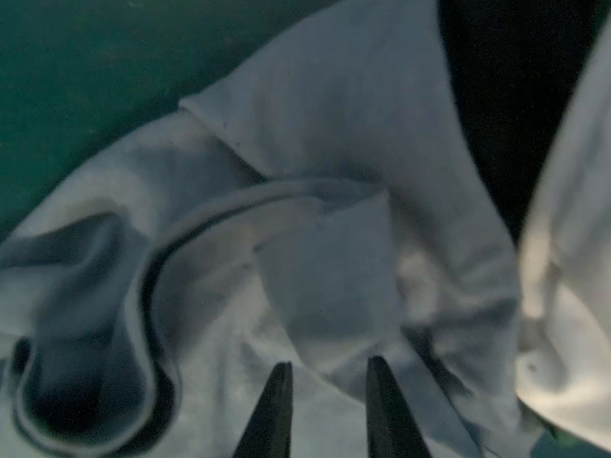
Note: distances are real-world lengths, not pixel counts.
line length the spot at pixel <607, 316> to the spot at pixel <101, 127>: 153 mm.
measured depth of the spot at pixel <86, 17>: 107 mm.
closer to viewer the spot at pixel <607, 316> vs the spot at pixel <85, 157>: The spot at pixel <607, 316>.
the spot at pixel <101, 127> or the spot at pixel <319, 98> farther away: The spot at pixel <101, 127>.
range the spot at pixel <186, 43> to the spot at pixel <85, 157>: 50 mm.
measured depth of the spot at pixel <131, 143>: 111 mm.
